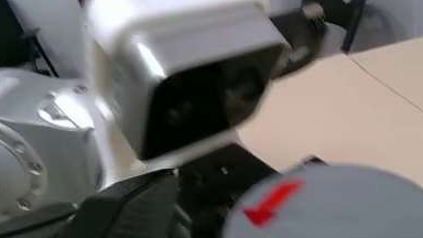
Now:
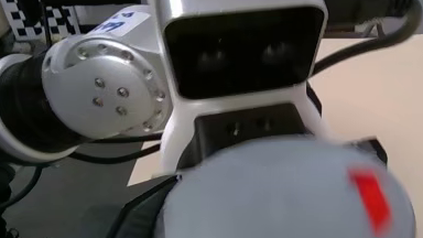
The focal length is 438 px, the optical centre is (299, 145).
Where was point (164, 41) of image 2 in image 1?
on the gripper
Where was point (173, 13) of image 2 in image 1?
moved
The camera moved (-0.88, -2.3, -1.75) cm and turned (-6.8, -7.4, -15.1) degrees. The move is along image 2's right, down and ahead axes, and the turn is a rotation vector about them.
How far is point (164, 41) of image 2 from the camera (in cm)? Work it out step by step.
Same point in image 1: it moves with the camera, so can't triangulate
Estimated depth: about 10.8 cm
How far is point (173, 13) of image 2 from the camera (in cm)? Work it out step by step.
Same point in image 1: it moved, so can't triangulate
Estimated depth: about 10.1 cm
